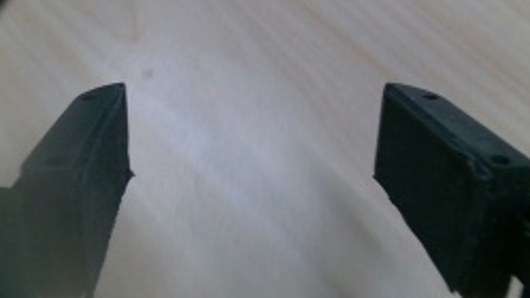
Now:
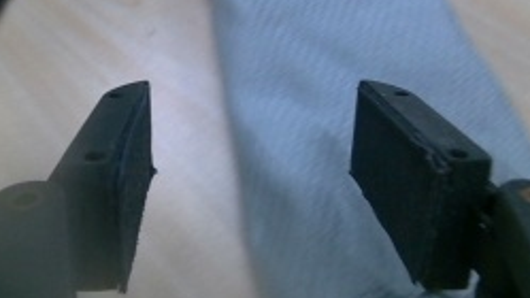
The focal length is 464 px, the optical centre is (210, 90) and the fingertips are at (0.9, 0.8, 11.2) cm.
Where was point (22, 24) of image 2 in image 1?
[5, 46]
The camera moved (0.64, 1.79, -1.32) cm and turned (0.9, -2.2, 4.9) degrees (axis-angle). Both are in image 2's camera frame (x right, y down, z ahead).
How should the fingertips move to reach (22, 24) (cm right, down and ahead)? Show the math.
In image 1: (5, 46)
Lens distortion: small
Without the rotation = (5, 46) rotated by (-0.9, 2.2, -4.9) degrees = (24, 71)
Disparity in y = 71 - 24 = 47 px
Pixels from centre = 71 - 90 = -19 px
Depth = (focal length * move down - pixels from centre * move ahead) / disparity = (464 * 1.79 - (-19) * (-1.32)) / 47 = (830.56 - 25.08) / 47 = 805.48 / 47 = 17.1 cm
Right of the camera = (x - centre x) * depth / focal length = (22 - 210) * 17.1 / 464 = -6.9 cm
Down from the camera = (y - centre y) * depth / focal length = (24 - 90) * 17.1 / 464 = -2.4 cm
From the fingertips = (right, down, depth) - fingertips = (-6.9, -2.4, 17.1) - (0.9, 0.8, 11.2) = (-7.8, -3.2, 5.9) cm
Between the fingers? no
